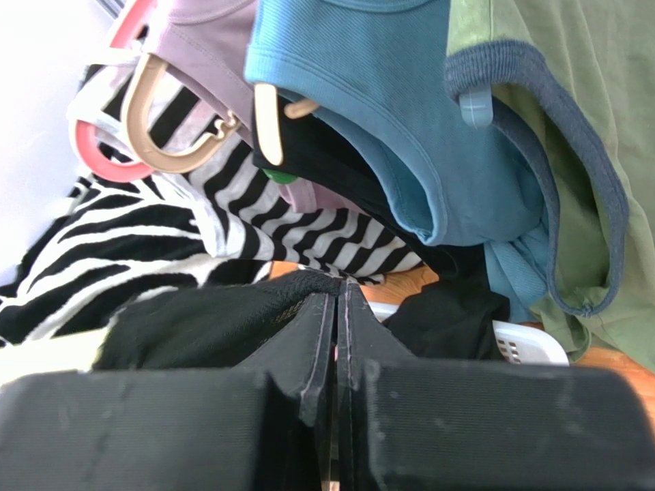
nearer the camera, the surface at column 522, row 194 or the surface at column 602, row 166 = surface at column 602, row 166
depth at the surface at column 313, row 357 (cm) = 9
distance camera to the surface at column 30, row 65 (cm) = 74
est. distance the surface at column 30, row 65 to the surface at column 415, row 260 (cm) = 71
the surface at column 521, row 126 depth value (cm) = 25
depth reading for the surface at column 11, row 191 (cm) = 72
